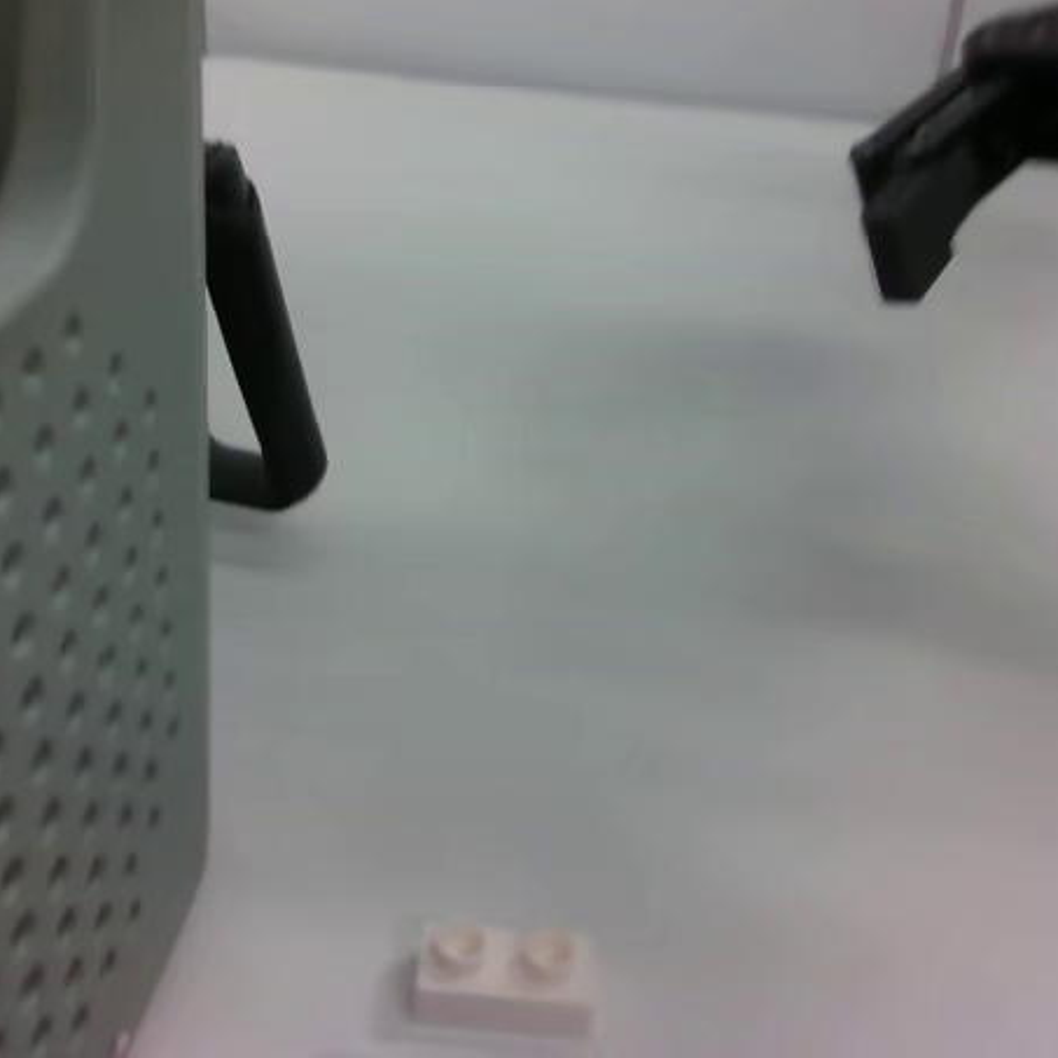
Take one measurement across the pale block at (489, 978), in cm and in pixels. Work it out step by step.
Real size ≈ 3.2 cm
Edge pixels: (411, 971), (595, 988)
Size in pixels = √((595 - 411)² + (988 - 971)²) = 185 px
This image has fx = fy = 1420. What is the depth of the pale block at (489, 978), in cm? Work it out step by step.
Depth = focal length · real size / size in pixels = 1420 · 3.2 / 185 = 24.6 cm
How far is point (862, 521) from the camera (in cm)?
39.1
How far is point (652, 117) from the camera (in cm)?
69.1
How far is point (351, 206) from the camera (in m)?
0.589
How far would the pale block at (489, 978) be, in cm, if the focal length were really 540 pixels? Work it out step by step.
Depth = focal length · real size / size in pixels = 540 · 3.2 / 185 = 9.3 cm
